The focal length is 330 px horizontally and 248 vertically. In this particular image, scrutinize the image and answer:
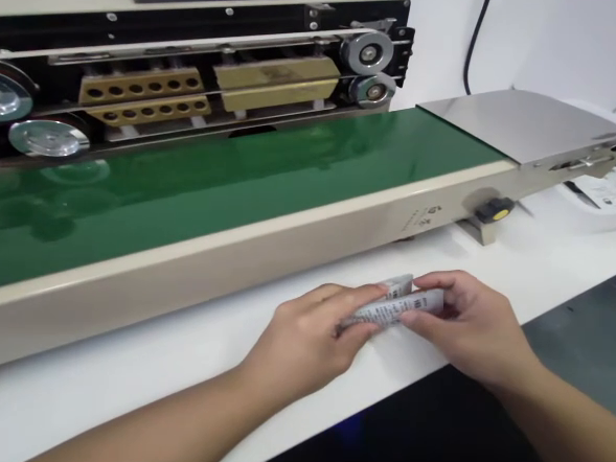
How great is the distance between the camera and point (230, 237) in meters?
0.22

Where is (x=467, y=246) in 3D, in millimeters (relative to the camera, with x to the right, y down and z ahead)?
(186, 23, 376)

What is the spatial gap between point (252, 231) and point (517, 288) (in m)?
0.29

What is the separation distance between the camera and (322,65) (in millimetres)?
283

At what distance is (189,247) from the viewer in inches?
8.34

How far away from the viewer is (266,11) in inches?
10.32

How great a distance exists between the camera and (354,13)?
28.7 centimetres

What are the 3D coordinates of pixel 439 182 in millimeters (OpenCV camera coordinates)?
(104, -51, 249)

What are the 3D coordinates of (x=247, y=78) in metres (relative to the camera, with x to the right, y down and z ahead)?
(-0.052, -0.173, 0.274)

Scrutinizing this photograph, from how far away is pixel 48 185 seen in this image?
12.35 inches

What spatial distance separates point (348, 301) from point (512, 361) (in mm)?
128

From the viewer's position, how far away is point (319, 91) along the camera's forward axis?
0.31 meters

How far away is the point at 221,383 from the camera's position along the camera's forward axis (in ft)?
0.82

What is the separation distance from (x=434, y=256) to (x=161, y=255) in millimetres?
277

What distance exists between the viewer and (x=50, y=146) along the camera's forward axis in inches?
10.93
